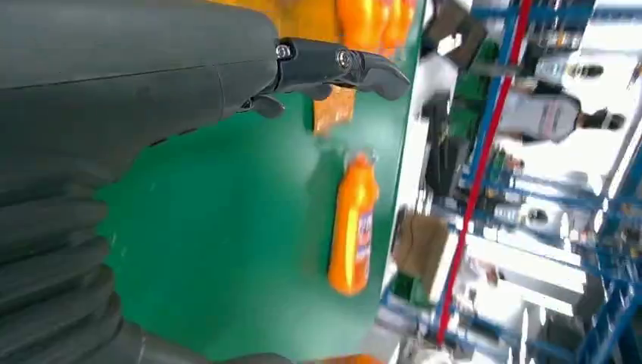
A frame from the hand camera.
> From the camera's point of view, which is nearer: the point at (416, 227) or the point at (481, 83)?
point at (416, 227)
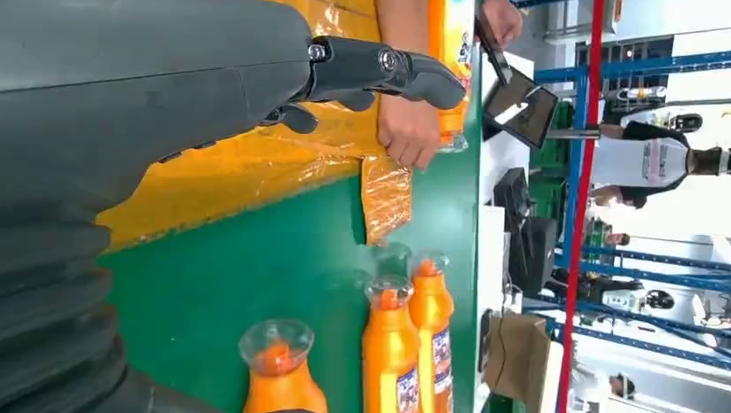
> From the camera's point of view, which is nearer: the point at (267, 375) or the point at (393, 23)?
point at (267, 375)
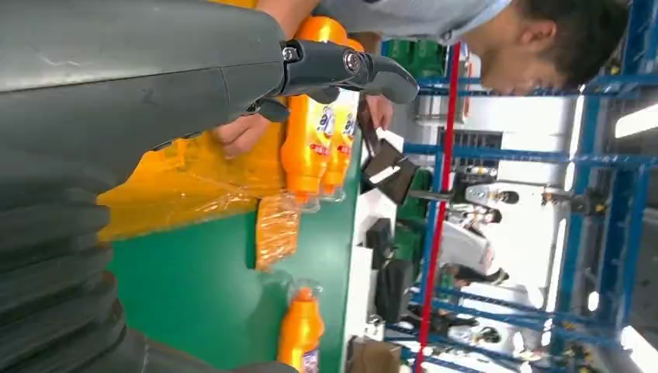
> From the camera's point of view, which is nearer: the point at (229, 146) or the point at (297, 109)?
point at (229, 146)
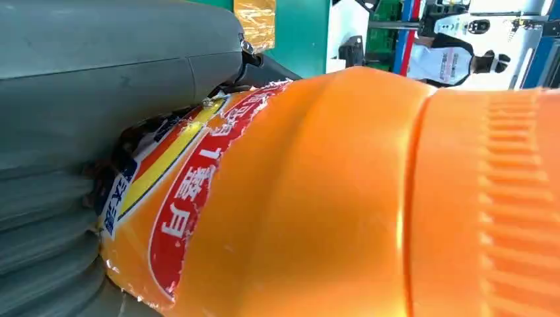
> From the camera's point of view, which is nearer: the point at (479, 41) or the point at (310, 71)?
point at (310, 71)
